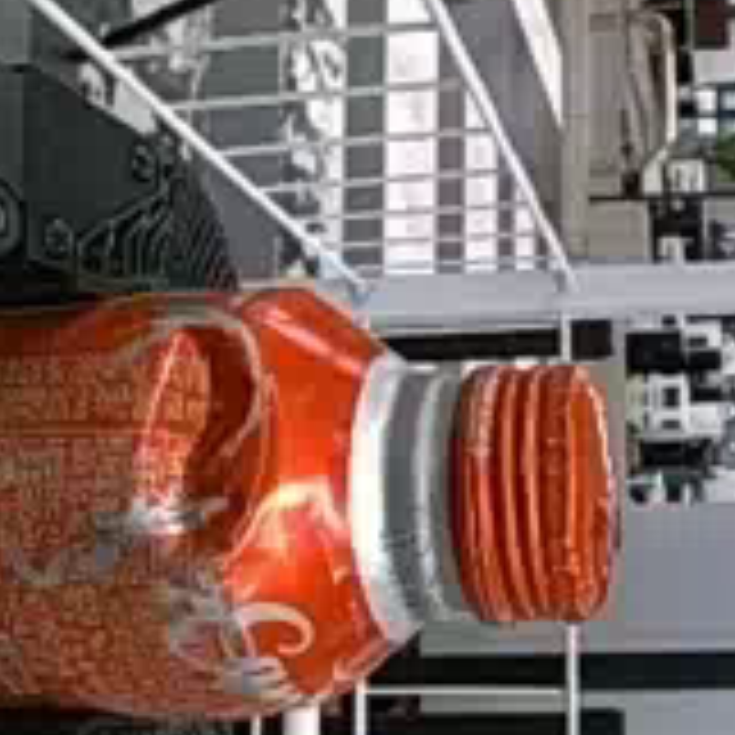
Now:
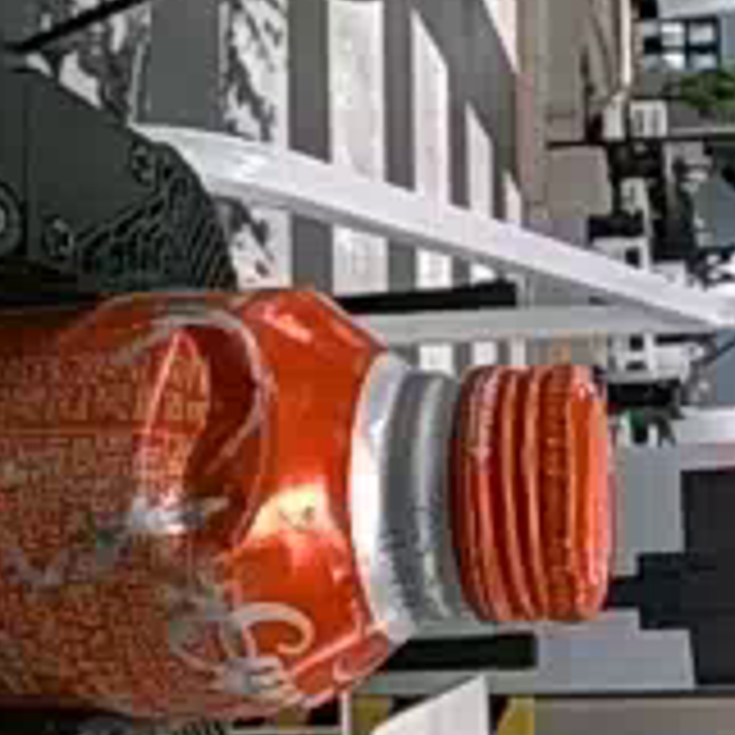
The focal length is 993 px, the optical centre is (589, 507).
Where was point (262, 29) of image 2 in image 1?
[321, 61]
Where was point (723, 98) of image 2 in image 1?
out of view
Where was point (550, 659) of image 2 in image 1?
out of view
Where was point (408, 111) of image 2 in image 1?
[458, 157]
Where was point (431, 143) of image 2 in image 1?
[479, 191]
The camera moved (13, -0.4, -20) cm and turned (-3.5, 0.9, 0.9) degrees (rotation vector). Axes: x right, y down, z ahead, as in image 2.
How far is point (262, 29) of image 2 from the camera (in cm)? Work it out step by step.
Match in image 1: (321, 61)
Lens distortion: small
With the camera's turn undone = (321, 61) rotated by (3.5, -0.9, -0.9) degrees = (288, -12)
Parallax in y = -12 - 29 = -41 px
Pixels from centre = -12 - 507 = -519 px
Depth = (focal length * move down - pixels from centre * move ahead) / parallax = (993 * (-0.4) - (-519) * (-20)) / (-41) = (-397.2 - 10380) / (-41) = -10777.2 / (-41) = 262.9 cm
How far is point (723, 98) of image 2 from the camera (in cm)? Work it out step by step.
Match in image 1: out of view, so can't triangulate
Estimated depth ~ 867.0 cm
